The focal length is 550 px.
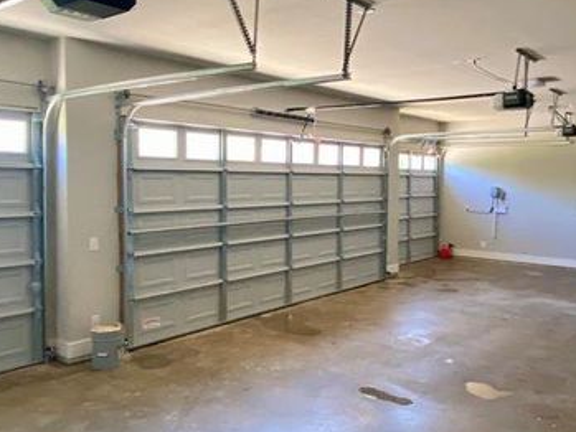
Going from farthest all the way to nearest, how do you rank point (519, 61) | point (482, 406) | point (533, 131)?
point (533, 131), point (519, 61), point (482, 406)

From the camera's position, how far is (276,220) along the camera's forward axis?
22.0ft

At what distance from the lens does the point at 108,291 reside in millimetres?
5160

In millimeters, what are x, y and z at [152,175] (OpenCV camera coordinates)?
(-1241, -393, 5444)

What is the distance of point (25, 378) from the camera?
4.63m

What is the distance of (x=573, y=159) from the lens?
947 centimetres

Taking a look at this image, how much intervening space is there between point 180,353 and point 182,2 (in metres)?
3.13

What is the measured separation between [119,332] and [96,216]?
40.3 inches

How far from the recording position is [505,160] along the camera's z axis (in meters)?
10.2

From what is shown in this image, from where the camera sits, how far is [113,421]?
3.80 meters

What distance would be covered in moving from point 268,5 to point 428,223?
7.95 meters

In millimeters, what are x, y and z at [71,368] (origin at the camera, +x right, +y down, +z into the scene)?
(-1744, 1266, 4850)

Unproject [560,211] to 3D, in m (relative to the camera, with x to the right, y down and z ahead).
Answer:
(5.17, -0.08, 9.66)

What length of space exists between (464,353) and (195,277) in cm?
281

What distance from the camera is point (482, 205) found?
415 inches

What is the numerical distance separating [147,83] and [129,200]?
1686mm

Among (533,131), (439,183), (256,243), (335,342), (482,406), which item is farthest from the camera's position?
(439,183)

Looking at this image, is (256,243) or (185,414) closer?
(185,414)

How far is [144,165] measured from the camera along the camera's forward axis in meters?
5.37

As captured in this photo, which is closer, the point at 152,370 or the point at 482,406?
the point at 482,406

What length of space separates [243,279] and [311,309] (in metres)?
1.02

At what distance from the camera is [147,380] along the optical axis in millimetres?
4553

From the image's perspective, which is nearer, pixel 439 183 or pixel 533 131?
pixel 533 131
